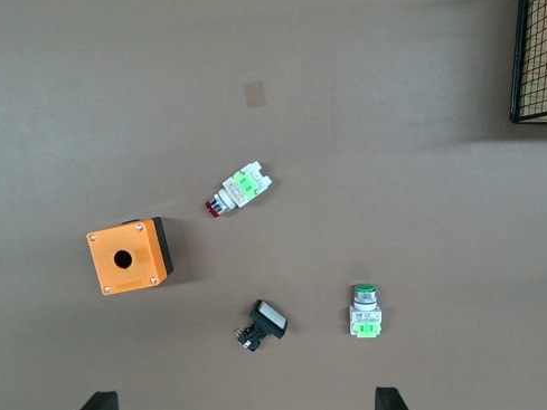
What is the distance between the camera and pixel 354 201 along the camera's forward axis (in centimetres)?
54.9

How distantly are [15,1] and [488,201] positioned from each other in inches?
24.85

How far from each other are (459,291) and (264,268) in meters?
0.255

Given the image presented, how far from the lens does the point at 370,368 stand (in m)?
0.570

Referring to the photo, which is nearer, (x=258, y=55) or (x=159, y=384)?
(x=258, y=55)

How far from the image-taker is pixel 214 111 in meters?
0.544

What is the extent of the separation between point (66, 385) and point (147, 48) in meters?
0.466

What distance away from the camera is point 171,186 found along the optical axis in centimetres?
55.6

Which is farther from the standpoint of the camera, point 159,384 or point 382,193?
point 159,384

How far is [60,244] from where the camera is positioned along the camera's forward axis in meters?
0.569

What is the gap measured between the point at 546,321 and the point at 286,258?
1.154ft

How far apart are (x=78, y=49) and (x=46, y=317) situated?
353 millimetres

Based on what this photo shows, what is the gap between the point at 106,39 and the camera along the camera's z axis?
21.31 inches

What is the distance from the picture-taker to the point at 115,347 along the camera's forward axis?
1.905ft

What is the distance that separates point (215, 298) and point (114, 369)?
0.176 meters

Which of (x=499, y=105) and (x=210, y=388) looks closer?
(x=499, y=105)

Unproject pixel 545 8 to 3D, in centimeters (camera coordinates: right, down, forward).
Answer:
(31.4, -22.7, 51.1)

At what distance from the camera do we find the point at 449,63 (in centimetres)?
52.8

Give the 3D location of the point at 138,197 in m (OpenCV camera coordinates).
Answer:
(-0.173, -0.009, 0.559)

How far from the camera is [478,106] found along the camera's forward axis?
20.94 inches

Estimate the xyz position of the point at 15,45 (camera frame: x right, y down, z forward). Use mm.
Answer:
(-318, -196, 546)
